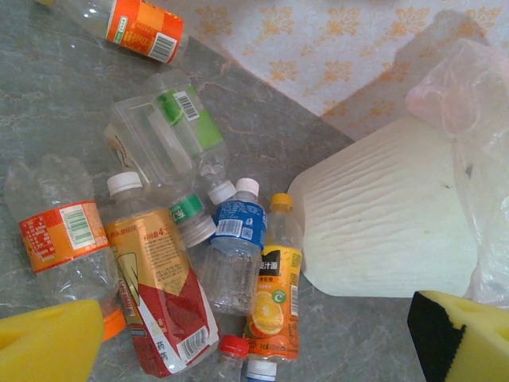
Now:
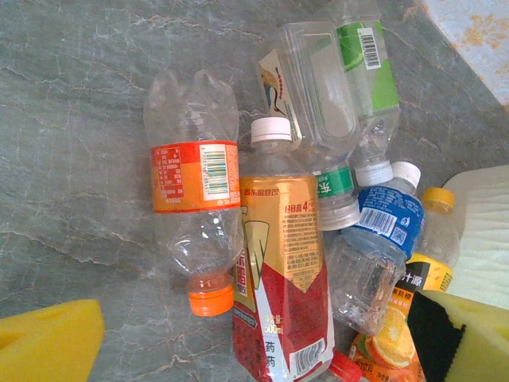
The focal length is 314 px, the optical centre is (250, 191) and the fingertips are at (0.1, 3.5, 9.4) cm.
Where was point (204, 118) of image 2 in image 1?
[58, 189]
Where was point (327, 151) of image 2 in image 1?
[173, 187]
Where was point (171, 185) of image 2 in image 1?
[43, 247]
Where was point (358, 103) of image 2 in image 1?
[189, 146]
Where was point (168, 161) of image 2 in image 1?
[35, 229]
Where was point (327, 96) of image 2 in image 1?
[168, 145]
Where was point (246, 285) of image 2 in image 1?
[132, 306]
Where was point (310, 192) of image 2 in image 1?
[162, 220]
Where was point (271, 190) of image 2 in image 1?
[130, 227]
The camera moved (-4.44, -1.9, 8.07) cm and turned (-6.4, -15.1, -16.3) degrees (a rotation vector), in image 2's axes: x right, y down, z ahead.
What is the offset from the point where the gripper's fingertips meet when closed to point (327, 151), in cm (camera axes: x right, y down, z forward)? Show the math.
Match in image 1: (173, 187)
Lens distortion: small
With the camera's turn undone = (173, 187) rotated by (6.4, 15.1, 16.3) degrees = (265, 143)
Parallax in x = 265 - 327 = -62 px
Pixels from centre = 265 - 250 = 15 px
Depth = (focal length × move right - pixels from centre × move ahead) / parallax = (314 × (-4.44) - 15 × 8.07) / (-62) = (-1394.16 - 121.05) / (-62) = -1515.21 / (-62) = 24.4 cm
Right of the camera = (x - centre x) × depth / focal length = (327 - 250) × 24.4 / 314 = 6.0 cm
Down from the camera = (y - centre y) × depth / focal length = (151 - 191) × 24.4 / 314 = -3.1 cm
Offset = (right, down, depth) - fingertips = (6.0, -3.1, 24.4) - (0.1, 3.5, 9.4) = (5.9, -6.6, 15.0) cm
Is that point where the fingertips would close? no
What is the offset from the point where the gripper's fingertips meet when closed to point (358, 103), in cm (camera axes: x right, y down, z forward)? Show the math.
Match in image 1: (189, 146)
Lens distortion: small
With the camera's turn undone = (189, 146) rotated by (6.4, 15.1, 16.3) degrees = (291, 107)
Parallax in x = 291 - 358 = -67 px
Pixels from centre = 291 - 250 = 41 px
Depth = (focal length × move right - pixels from centre × move ahead) / parallax = (314 × (-4.44) - 41 × 8.07) / (-67) = (-1394.16 - 330.87) / (-67) = -1725.03 / (-67) = 25.7 cm
Right of the camera = (x - centre x) × depth / focal length = (358 - 250) × 25.7 / 314 = 8.8 cm
Down from the camera = (y - centre y) × depth / focal length = (103 - 191) × 25.7 / 314 = -7.2 cm
Offset = (right, down, depth) - fingertips = (8.8, -7.2, 25.7) - (0.1, 3.5, 9.4) = (8.7, -10.7, 16.3) cm
Is that point where the fingertips would close? no
